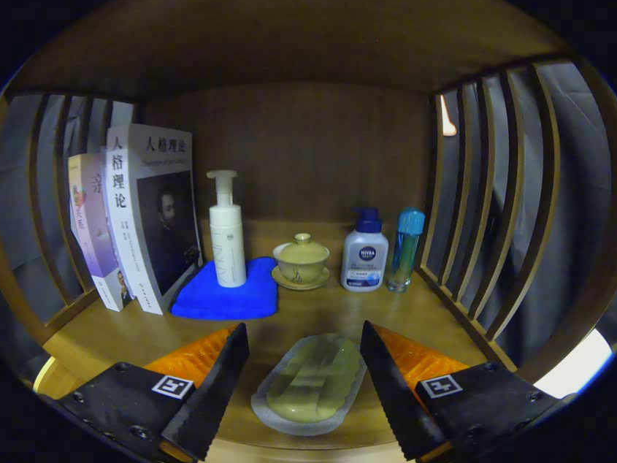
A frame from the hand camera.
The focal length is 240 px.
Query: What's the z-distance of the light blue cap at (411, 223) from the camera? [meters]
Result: 0.291 m
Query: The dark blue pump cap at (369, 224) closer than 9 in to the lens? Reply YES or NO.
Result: NO
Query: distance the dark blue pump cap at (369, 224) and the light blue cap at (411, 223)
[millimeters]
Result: 56 mm
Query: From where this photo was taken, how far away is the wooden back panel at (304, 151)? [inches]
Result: 14.1 in
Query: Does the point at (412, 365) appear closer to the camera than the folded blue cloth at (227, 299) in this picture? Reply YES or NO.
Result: YES
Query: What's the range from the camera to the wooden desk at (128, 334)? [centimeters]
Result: 19.9 cm
